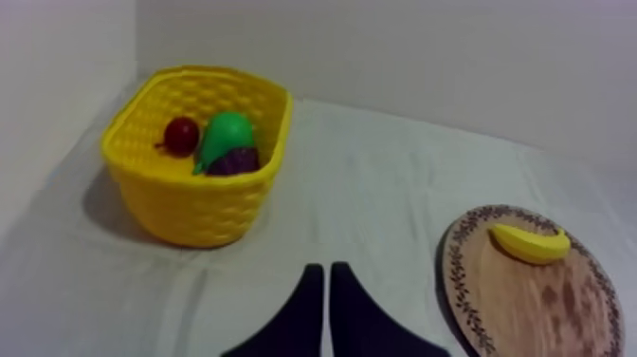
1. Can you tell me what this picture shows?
A yellow basket holding red, green and purple toy-like produce sits on a pale surface, with a banana on a round brown board to the right and dark gripper fingers at the bottom.
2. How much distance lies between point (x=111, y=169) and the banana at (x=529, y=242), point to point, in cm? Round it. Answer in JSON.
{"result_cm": 48}
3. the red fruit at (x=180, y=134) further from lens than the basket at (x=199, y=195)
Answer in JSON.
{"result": true}
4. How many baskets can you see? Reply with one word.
One
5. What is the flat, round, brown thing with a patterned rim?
A decorated round plate or board
